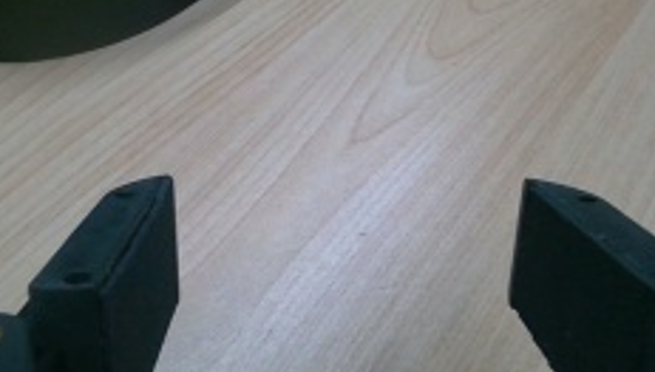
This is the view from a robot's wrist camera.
Seen from the camera, the spot at x=188, y=69 lies at a depth of 210 mm.
Seen from the camera, of the spot at x=214, y=7 and the spot at x=537, y=95 the further one is the spot at x=214, y=7.
Comparing the spot at x=531, y=242 and the spot at x=171, y=75, the smaller distance from the camera belongs to the spot at x=531, y=242.
The range from the camera to the spot at x=650, y=92 is 192 mm.
The spot at x=168, y=132 appears at a camera distance of 191 mm.
The direct distance between the spot at x=650, y=92 and the spot at x=168, y=132 works out to 147 mm.
